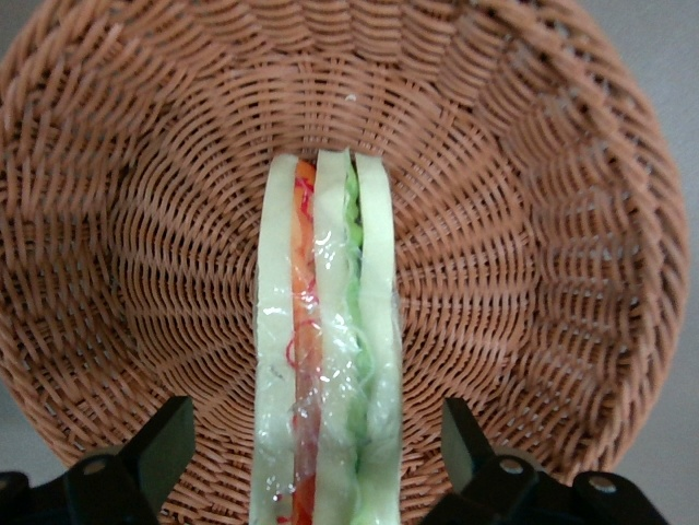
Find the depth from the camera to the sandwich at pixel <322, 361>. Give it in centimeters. 13.7
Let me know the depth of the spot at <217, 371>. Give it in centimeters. 23.7
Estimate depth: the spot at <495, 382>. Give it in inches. 8.7
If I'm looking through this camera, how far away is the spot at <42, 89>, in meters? 0.161
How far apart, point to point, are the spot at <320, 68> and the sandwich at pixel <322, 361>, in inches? 5.0
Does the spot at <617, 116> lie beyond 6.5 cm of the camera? Yep
